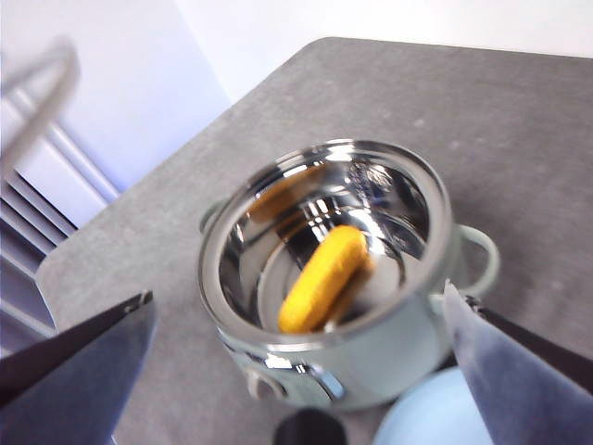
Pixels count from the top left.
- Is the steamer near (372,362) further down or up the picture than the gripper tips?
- Down.
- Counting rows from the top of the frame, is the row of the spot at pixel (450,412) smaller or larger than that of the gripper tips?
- Larger.
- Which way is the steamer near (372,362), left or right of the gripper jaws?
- Right.
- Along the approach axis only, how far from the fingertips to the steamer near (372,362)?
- About 14.3 cm.
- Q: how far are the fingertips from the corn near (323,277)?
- About 27.0 cm.
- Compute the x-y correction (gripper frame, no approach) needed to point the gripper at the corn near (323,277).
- 2.0 cm to the right / 12.4 cm down.
